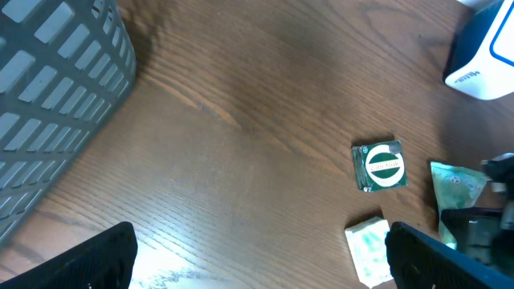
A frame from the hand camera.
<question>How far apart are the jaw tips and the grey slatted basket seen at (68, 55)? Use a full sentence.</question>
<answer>The distance from the fingertips to the grey slatted basket seen at (68, 55) is 17.6 cm.</answer>
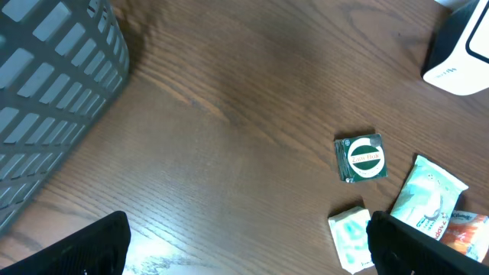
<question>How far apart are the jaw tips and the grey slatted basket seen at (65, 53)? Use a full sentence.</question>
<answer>The distance from the fingertips to the grey slatted basket seen at (65, 53) is 18.6 cm.</answer>
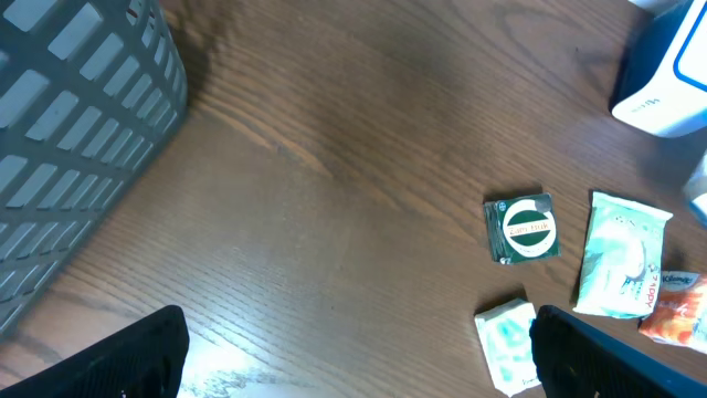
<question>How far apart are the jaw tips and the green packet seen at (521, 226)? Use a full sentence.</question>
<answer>The distance from the fingertips to the green packet seen at (521, 226) is 29.7 cm.</answer>
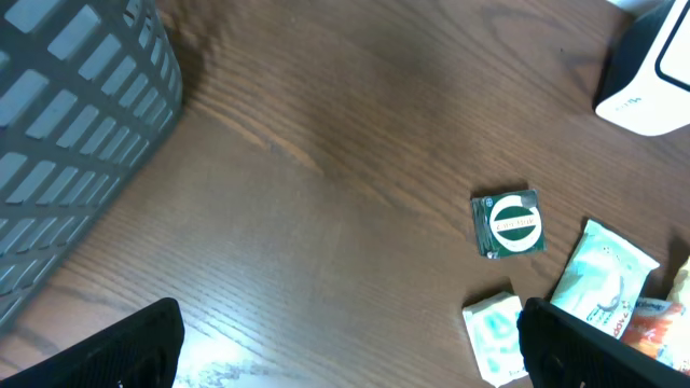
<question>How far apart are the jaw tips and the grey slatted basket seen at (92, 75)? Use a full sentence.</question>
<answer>The distance from the fingertips to the grey slatted basket seen at (92, 75) is 18.6 cm.</answer>
